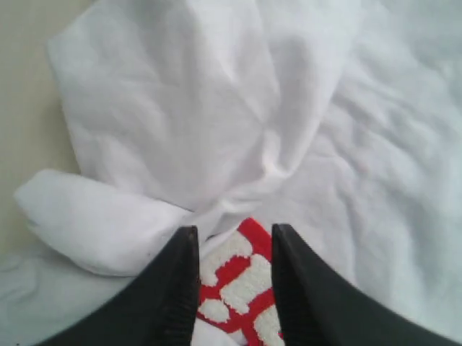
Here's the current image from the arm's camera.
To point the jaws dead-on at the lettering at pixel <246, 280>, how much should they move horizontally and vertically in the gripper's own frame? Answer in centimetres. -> You'd move 0.8 centimetres right and 7.0 centimetres down.
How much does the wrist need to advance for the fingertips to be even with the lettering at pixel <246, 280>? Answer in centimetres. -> 7.0 centimetres along the approach axis.
